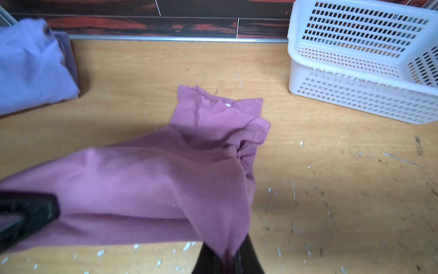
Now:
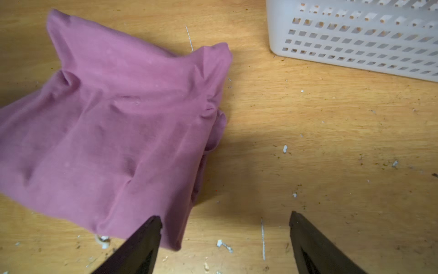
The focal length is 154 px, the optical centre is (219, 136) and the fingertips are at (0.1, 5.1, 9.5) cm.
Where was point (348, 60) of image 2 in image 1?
[332, 100]
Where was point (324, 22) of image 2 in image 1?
[320, 81]
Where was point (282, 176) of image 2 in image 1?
[301, 157]
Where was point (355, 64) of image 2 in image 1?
[335, 102]
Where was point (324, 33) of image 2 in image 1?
[320, 86]
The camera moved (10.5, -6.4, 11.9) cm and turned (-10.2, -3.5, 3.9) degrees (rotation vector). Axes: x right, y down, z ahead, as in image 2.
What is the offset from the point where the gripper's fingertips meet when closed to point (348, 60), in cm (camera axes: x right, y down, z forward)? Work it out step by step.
In image 1: (332, 100)
Lens distortion: small
Without the rotation = (332, 100) rotated by (10.2, 3.5, -3.9) degrees = (352, 58)
Parallax in x = 352 - 348 = 4 px, too small to triangulate
Depth ≈ 17.8 cm
Right of the camera ≈ 15.0 cm
Down from the camera ≈ -8.2 cm
Offset = (right, down, depth) - fingertips = (15.0, -8.2, 17.8) - (0.1, 5.1, 9.5) = (14.9, -13.3, 8.3) cm
If I closed now, would that point be between the fingertips? no
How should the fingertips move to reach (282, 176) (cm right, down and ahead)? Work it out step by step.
In image 1: (301, 157)
Lens distortion: small
Without the rotation = (301, 157) rotated by (10.2, 3.5, -3.9) degrees = (313, 124)
Parallax in y = 124 - 176 = -52 px
Pixels from centre = 124 - 136 = -12 px
Depth = (focal length * move down - pixels from centre * move ahead) / parallax = (154 * (-6.4) - (-12) * 11.9) / (-52) = (-985.6 - (-142.8)) / (-52) = -842.8 / (-52) = 16.2 cm
Right of the camera ≈ 6.6 cm
Down from the camera ≈ 4.0 cm
Offset = (right, down, depth) - fingertips = (6.6, 4.0, 16.2) - (0.1, 5.1, 9.5) = (6.5, -1.1, 6.7) cm
If I closed now, would that point be between the fingertips? no
